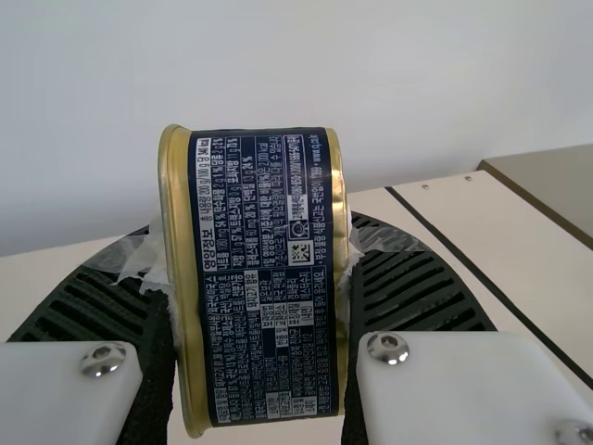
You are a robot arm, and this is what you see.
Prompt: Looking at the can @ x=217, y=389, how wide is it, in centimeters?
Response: ~4.6 cm.

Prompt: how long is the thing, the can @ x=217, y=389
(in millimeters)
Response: ~82 mm.

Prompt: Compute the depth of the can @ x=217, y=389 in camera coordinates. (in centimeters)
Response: ~9.9 cm.

